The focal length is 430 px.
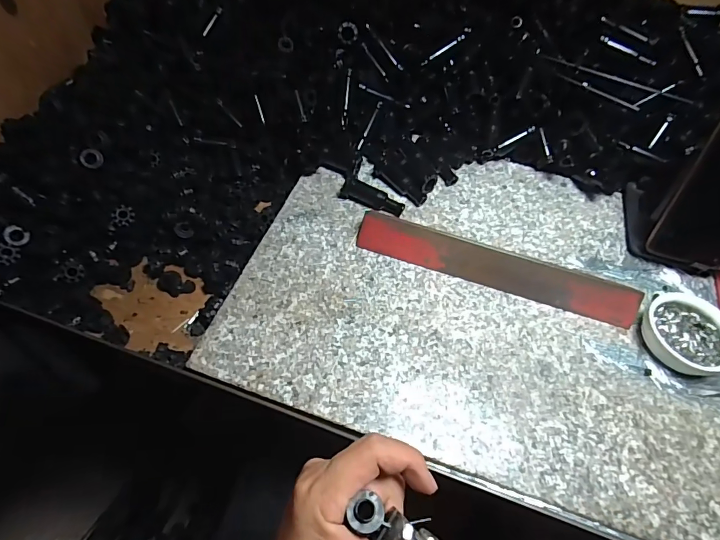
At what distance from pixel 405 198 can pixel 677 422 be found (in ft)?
1.010

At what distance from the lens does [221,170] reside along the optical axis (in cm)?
45.2

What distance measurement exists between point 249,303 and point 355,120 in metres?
0.248

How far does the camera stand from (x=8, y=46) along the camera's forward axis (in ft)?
1.223

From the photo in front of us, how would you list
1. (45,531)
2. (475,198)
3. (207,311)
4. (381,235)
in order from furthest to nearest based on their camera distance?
1. (45,531)
2. (475,198)
3. (381,235)
4. (207,311)

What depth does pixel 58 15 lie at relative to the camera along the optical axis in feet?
1.338

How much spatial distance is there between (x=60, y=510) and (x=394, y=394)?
959 millimetres

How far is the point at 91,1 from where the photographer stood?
17.31 inches

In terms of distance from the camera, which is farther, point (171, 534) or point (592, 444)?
point (171, 534)

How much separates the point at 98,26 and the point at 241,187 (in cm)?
22.5

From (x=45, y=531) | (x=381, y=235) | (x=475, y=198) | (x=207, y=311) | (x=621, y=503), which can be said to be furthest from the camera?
(x=45, y=531)

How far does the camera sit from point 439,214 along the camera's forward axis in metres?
0.449

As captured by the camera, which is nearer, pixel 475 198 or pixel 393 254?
pixel 393 254

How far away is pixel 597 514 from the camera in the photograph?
0.981ft

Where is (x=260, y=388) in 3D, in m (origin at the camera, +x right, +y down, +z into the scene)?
(-0.077, 0.091, 0.328)

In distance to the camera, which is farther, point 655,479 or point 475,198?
point 475,198

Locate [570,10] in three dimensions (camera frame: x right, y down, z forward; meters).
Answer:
(0.243, -0.300, 0.492)

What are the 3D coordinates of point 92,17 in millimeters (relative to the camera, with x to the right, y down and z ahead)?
(-279, -264, 443)

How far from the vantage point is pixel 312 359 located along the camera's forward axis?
34.5 cm

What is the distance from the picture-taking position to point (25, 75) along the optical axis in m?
0.391

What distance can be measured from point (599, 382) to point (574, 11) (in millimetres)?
418

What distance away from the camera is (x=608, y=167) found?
0.449 meters

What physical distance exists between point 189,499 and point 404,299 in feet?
2.737
